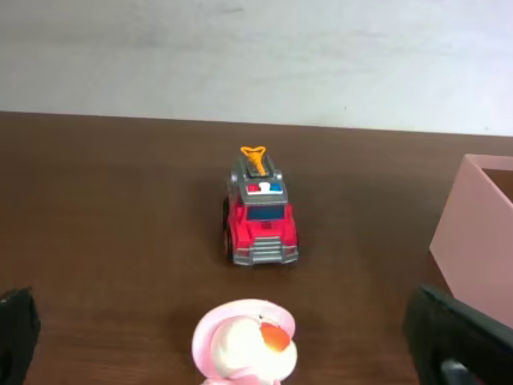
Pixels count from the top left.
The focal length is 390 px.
In a depth map coloured red for near and blue for far, would the duck be bluer than the truck? no
For which would a laser rangefinder at the camera measure a shorter light flight time: the truck or the duck? the duck
